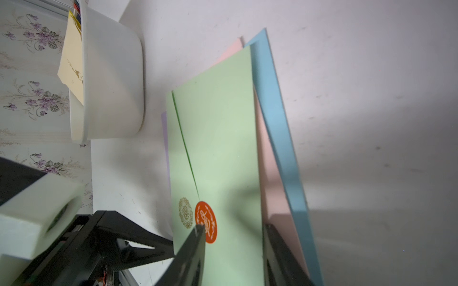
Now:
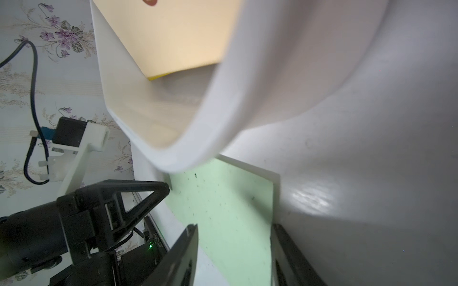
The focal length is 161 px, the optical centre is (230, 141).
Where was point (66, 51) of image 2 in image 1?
[44, 111]
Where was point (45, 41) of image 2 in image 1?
[28, 105]
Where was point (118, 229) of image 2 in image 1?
moved
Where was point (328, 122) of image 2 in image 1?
[144, 134]
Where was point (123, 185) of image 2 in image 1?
moved
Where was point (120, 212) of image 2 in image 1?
moved
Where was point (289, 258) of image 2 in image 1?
on the gripper
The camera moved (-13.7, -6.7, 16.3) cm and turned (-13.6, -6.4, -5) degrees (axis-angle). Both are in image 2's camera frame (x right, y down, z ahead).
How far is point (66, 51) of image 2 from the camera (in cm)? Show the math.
In image 1: (44, 111)
Lens distortion: small, but non-square pixels can throw off triangulation
Depth by eye ≈ 42.3 cm
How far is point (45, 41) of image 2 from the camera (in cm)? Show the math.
In image 1: (28, 105)
Lens distortion: small, but non-square pixels can throw off triangulation
Depth by eye ≈ 39.8 cm
